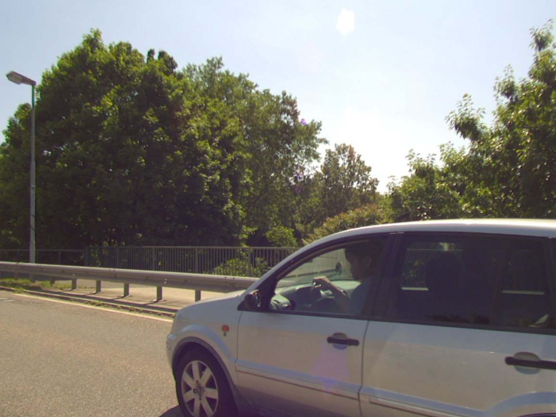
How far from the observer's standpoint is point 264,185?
38989 mm

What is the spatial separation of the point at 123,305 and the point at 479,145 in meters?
9.76

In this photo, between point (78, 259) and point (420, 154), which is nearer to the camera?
point (420, 154)

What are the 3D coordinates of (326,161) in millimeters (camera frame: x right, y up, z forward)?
(5463, 5039, 53331)

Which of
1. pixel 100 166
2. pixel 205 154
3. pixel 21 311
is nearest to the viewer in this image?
pixel 21 311

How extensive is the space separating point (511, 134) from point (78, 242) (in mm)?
19936

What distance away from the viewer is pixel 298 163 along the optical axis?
4372cm

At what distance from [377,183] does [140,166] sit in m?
33.4

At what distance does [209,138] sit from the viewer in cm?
2460

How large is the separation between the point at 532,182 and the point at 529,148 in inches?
87.2

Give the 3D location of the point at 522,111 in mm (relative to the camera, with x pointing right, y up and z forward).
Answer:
(5793, 2223, 11288)

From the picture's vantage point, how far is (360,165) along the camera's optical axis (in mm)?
52630

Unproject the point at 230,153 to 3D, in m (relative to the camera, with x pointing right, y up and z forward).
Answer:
(-2.76, 3.10, 28.21)

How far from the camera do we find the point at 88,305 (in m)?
10.4

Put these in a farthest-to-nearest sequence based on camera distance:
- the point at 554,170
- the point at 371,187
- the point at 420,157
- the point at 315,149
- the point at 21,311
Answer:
the point at 371,187
the point at 315,149
the point at 420,157
the point at 554,170
the point at 21,311

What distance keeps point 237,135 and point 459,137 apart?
16011 mm

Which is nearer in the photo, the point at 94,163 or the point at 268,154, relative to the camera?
the point at 94,163

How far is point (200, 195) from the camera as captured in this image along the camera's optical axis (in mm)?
21693

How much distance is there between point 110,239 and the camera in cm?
2729

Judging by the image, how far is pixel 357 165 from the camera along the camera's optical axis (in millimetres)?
52552

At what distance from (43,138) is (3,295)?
12.0 m

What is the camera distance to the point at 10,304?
11.0 meters

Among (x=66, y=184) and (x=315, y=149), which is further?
(x=315, y=149)
